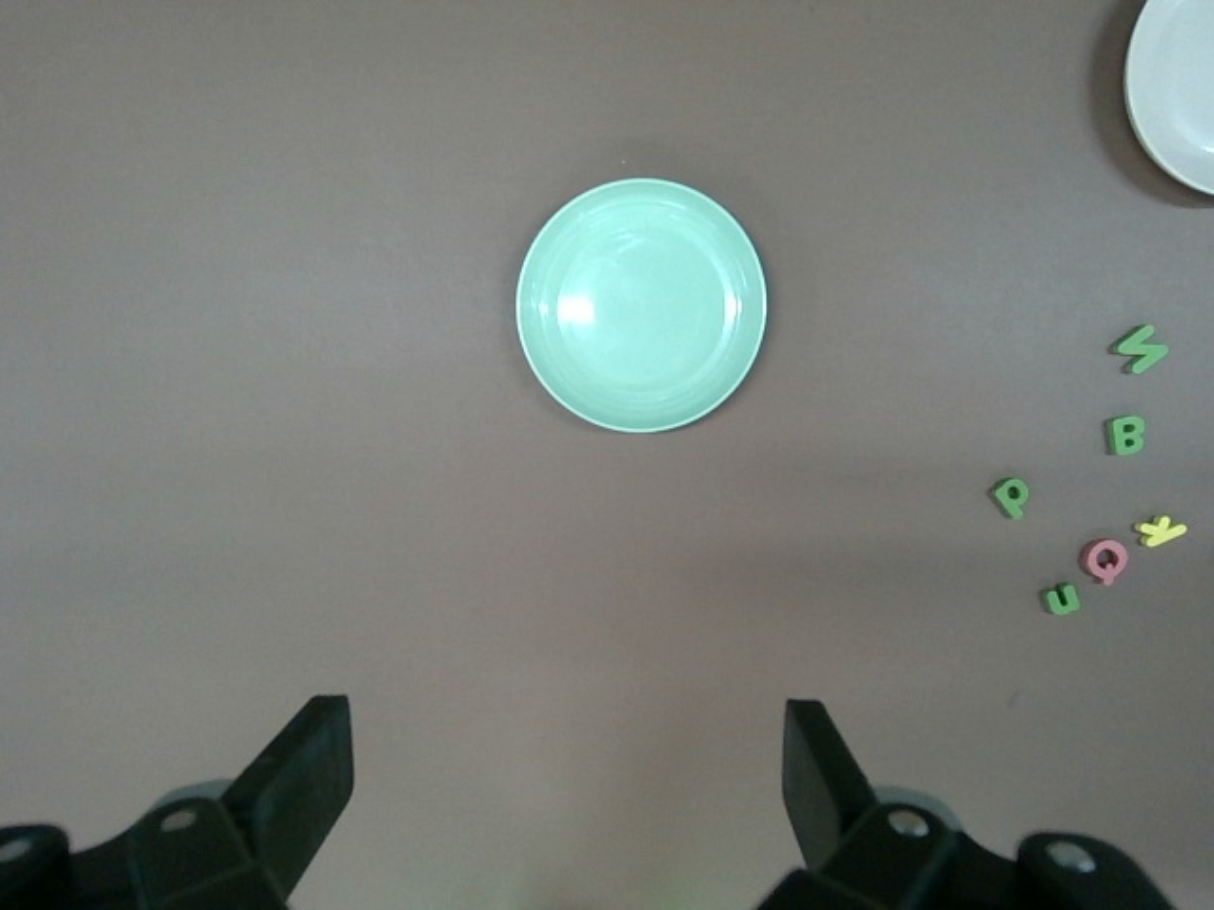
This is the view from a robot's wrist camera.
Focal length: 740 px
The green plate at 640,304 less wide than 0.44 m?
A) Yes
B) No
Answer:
A
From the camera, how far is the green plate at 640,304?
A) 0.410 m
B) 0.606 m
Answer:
B
